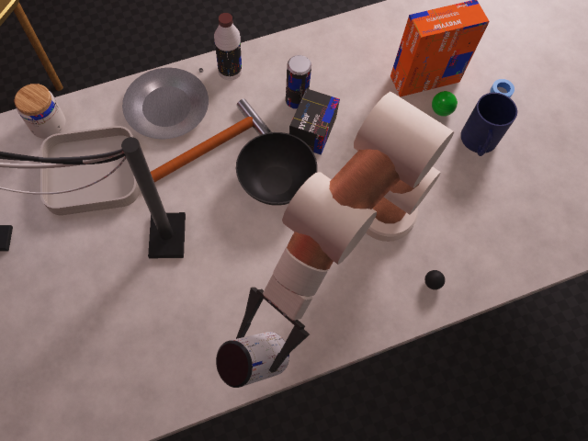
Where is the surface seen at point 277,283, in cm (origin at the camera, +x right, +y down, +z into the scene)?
(-2.7, 9.9, 91.3)

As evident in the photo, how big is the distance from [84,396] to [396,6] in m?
1.178

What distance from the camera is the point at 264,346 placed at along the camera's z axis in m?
0.930

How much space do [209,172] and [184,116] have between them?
16.0 cm

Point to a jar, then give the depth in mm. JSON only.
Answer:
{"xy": [39, 110], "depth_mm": 1211}

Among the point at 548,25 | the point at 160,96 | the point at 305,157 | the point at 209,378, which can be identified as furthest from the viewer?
the point at 548,25

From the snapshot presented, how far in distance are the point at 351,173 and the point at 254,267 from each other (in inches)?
16.91

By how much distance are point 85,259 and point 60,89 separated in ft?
3.974

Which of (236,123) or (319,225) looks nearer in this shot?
(319,225)

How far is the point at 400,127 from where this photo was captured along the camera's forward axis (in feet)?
2.624

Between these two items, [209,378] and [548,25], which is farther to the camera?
[548,25]

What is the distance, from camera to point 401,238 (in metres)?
1.237

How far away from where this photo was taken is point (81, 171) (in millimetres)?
1265

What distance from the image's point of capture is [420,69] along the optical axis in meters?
1.304

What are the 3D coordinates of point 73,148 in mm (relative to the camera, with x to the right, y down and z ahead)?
(-500, -163, 1288)

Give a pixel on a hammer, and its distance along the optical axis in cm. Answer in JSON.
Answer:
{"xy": [215, 141], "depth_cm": 128.7}

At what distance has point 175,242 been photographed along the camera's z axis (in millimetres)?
1194

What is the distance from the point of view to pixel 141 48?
88.64 inches

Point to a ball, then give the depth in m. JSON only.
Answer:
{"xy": [444, 103], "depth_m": 1.321}

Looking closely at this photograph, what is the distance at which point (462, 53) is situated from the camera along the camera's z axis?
1301mm

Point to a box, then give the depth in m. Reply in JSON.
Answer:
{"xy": [437, 47], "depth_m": 1.249}
